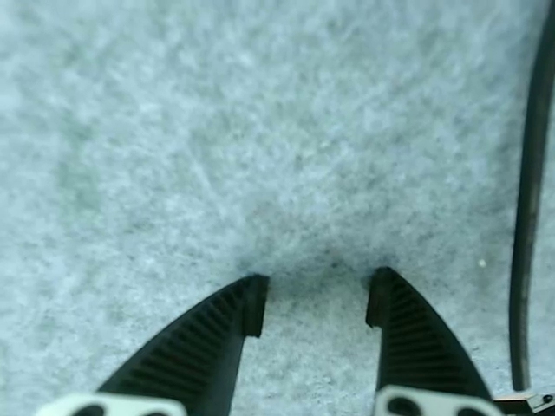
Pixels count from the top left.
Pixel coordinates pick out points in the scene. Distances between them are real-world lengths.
The straight-line distance between the spot at pixel (59,221) and the spot at pixel (461,367) is 9.6 centimetres.
The camera is separated from the spot at pixel (413,250) by 11.3 centimetres.
Looking at the spot at pixel (79,400) and the spot at pixel (491,225), the camera sits closer to the spot at pixel (79,400).
Measured in 3D, the distance from the spot at pixel (491,225) to the spot at pixel (79,400) is 10.6 centimetres.
The range offset of the spot at pixel (363,400) beyond the spot at pixel (461,367) is 9.2 centimetres.
Between the spot at pixel (202,27) and the spot at pixel (59,221), the object deeper in the scene is the spot at pixel (59,221).
In the real scene, the spot at pixel (202,27) and the spot at pixel (363,400) are separated by 16.7 centimetres, point to point.
